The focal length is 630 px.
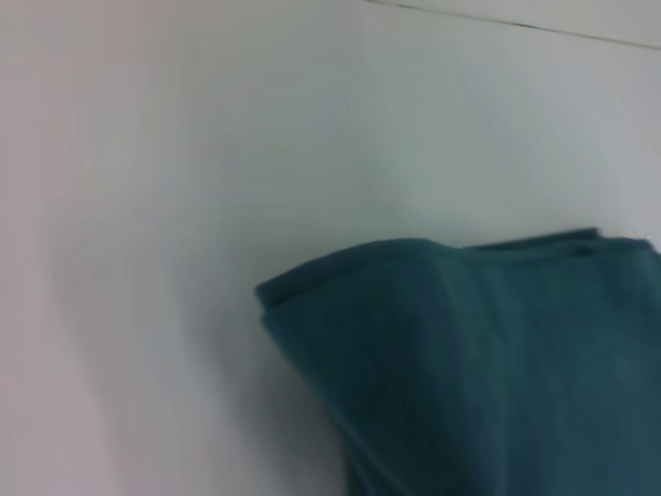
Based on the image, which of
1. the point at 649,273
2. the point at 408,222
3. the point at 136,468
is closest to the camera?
the point at 136,468

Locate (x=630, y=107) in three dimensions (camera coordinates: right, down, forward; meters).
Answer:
(0.220, -0.103, 0.455)

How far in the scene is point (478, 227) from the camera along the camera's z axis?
1.067 ft

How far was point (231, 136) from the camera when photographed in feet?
0.892

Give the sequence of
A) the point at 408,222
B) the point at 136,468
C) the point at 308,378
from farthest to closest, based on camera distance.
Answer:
the point at 408,222
the point at 308,378
the point at 136,468

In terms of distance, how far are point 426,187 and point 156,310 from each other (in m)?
0.155

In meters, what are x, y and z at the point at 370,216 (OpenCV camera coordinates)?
(0.022, -0.017, 0.292)

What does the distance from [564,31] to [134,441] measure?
406mm

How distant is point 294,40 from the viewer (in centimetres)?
31.5

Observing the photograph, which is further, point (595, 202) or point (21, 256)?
point (595, 202)

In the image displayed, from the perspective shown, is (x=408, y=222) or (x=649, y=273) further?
(x=649, y=273)

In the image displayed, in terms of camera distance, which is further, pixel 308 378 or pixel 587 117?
pixel 587 117

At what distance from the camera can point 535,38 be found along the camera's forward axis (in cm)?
42.9

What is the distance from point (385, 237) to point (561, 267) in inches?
4.39

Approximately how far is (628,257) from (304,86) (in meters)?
0.212

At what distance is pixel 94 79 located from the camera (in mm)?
251

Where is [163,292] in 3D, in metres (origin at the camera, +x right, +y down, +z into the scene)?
(-0.058, 0.015, 0.228)

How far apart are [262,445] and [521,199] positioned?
208 millimetres

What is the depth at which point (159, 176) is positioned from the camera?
247mm

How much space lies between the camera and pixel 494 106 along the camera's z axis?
37.5cm

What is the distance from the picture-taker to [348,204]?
0.288m

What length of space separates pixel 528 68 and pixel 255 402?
11.66 inches

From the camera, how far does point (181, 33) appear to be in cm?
28.2
